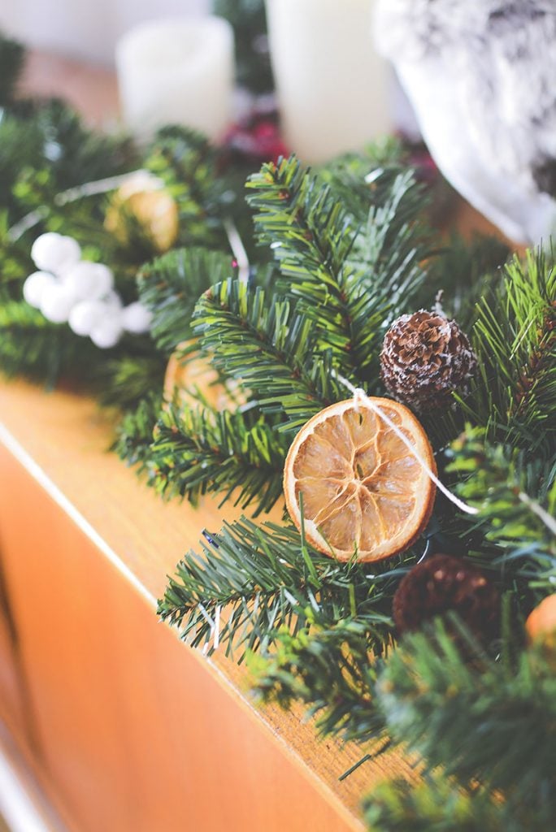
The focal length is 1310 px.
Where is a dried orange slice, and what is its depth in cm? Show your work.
Pixel: (360, 481)
Edge pixels: (352, 400), (362, 559)
Apparent size = √((362 - 352)² + (559 - 400)²) = 159 px
Actual size ≈ 5.4 cm
Depth = focal length × actual size / apparent size = 1310 × 5.4 / 159 = 44.5 cm
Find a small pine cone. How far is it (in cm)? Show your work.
Pixel: (447, 595)
Edge pixels: (396, 590), (499, 603)
Apparent size = √((499 - 396)² + (603 - 590)²) = 104 px
Actual size ≈ 3.3 cm
Depth = focal length × actual size / apparent size = 1310 × 3.3 / 104 = 41.6 cm
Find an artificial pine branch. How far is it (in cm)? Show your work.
Pixel: (272, 591)
Edge pixels: (169, 586), (390, 594)
Apparent size = √((390 - 169)² + (594 - 586)²) = 221 px
Actual size ≈ 7.6 cm
Depth = focal length × actual size / apparent size = 1310 × 7.6 / 221 = 45.0 cm
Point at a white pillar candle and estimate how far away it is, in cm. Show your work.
Pixel: (177, 75)
Edge pixels: (120, 98), (233, 52)
Apparent size = √((233 - 120)² + (98 - 52)²) = 122 px
Actual size ≈ 7.9 cm
Depth = focal length × actual size / apparent size = 1310 × 7.9 / 122 = 84.8 cm
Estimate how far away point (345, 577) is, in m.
0.446
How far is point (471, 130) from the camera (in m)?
0.557
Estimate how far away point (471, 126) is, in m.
0.557
